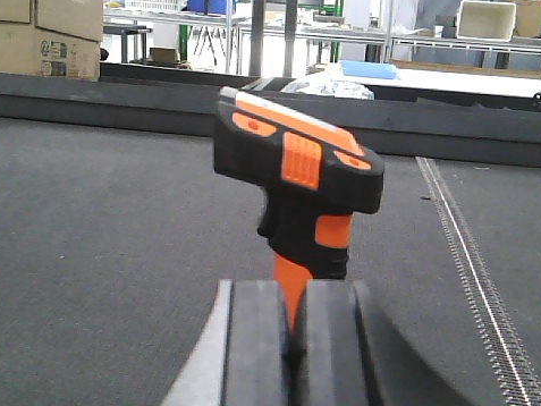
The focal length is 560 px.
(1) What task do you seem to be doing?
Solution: Grasping a black and orange handheld object
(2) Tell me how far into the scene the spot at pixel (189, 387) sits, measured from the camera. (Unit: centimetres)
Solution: 8.6
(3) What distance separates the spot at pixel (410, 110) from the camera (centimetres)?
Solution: 87.5
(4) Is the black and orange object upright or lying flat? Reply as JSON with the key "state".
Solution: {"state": "upright"}
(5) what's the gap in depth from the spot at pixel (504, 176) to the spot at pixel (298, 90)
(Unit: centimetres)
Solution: 84.3
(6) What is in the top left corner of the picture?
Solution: Cardboard boxes
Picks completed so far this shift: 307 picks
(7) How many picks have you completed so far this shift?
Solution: I have completed 307 picks so far this shift.
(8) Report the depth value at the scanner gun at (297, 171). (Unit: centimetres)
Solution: 29.0
